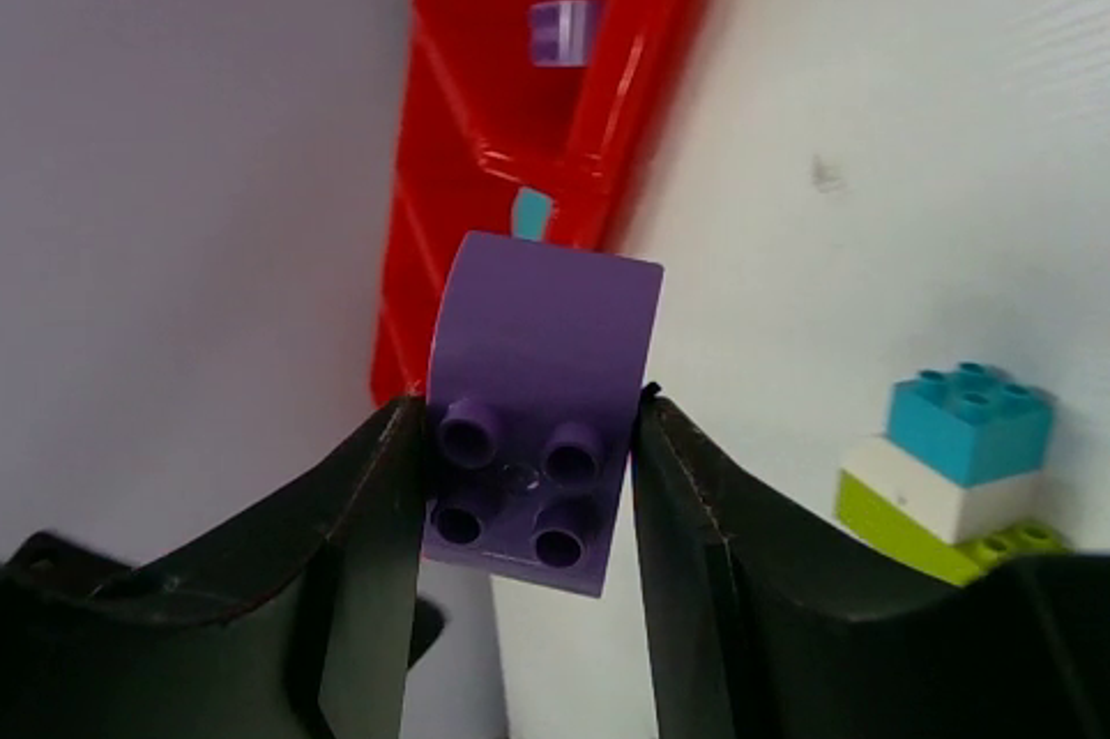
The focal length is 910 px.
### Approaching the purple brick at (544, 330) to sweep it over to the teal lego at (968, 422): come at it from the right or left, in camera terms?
Left.

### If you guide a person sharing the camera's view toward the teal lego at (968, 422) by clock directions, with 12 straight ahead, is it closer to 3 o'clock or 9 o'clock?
3 o'clock.

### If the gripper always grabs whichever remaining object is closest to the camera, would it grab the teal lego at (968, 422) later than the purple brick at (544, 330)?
Yes.

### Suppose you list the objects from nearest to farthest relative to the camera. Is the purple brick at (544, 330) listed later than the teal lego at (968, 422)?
No.

